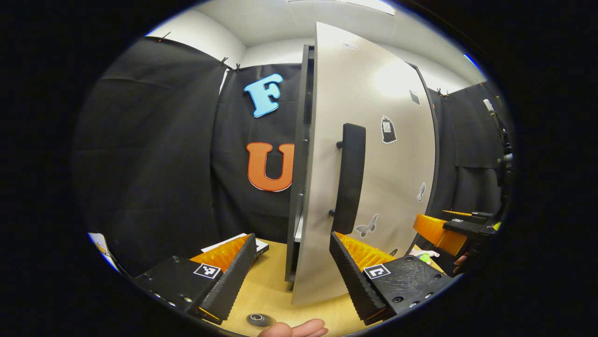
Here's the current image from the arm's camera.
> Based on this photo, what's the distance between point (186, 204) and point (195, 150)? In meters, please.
approx. 0.341 m
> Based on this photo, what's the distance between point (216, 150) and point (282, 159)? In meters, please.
approx. 0.411 m
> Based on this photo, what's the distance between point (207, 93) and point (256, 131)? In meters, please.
approx. 0.431 m
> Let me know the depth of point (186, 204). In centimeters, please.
approx. 63.8 cm
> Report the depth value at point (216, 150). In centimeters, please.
approx. 78.3 cm
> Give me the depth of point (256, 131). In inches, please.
approx. 30.7 in
